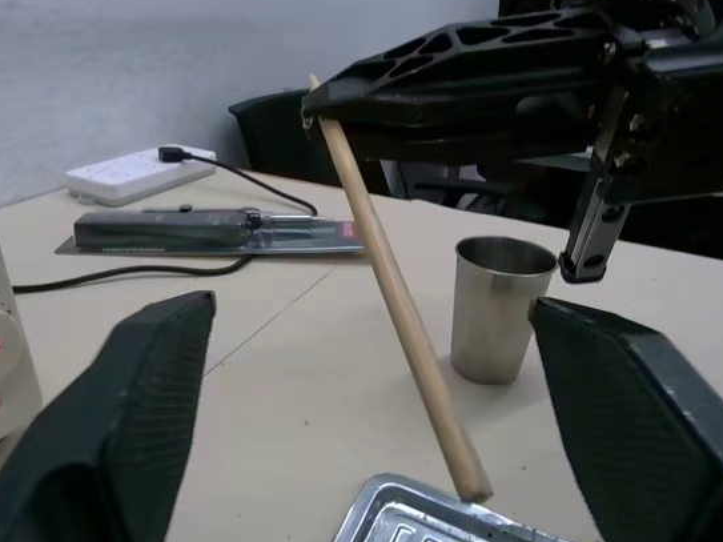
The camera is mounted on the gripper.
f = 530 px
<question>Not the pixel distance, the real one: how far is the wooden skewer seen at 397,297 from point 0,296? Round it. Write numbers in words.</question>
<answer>Eight inches.</answer>
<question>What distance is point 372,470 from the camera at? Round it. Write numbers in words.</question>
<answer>Eleven inches.</answer>
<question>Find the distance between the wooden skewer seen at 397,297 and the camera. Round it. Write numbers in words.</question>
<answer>Four inches.</answer>
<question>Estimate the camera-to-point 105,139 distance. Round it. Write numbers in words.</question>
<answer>Twenty-seven inches.</answer>
